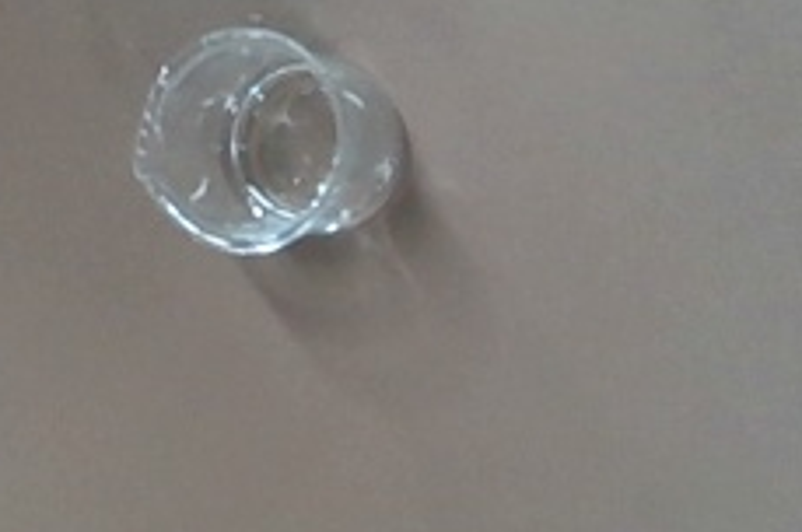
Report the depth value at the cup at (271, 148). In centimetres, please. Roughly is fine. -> 35 cm.
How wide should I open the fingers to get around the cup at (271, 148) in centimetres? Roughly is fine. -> 7 cm.
